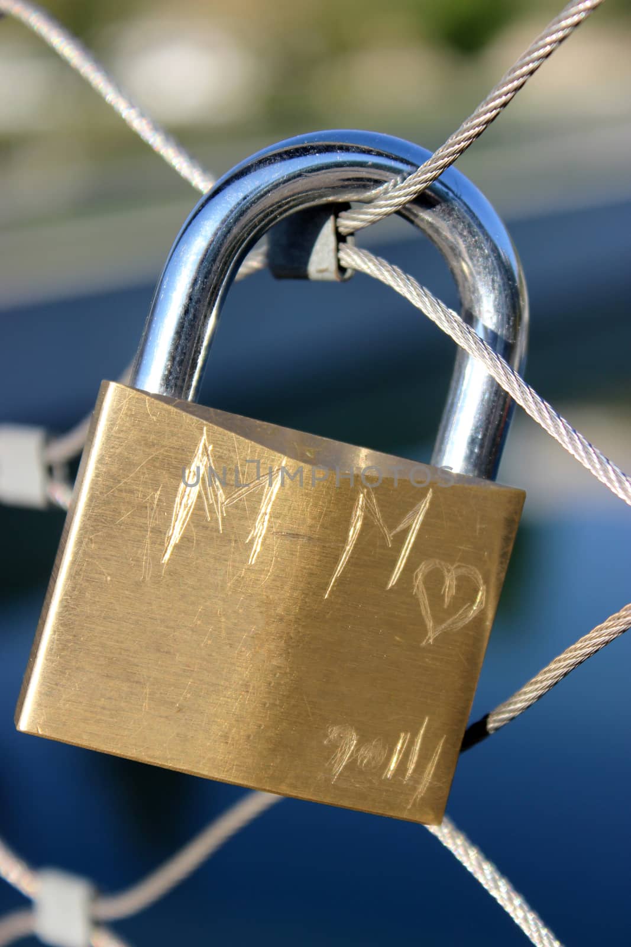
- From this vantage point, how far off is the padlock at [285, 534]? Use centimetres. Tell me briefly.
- The estimated depth of the padlock at [285, 534] from the camera is 11.9 centimetres.
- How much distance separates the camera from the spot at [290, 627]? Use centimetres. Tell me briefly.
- Seen from the camera, the spot at [290, 627] lies at a depth of 11.9 centimetres.
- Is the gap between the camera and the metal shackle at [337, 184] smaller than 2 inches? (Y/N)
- N.
